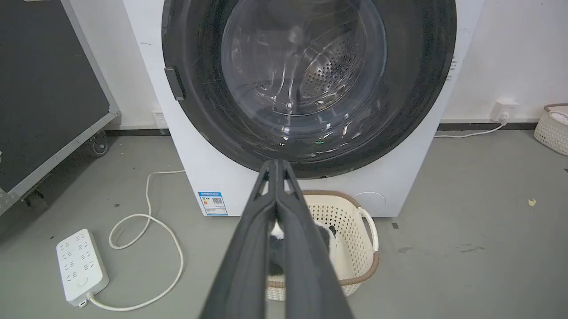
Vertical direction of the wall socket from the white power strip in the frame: up
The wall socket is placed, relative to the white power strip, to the right in this shot.
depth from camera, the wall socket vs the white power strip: farther
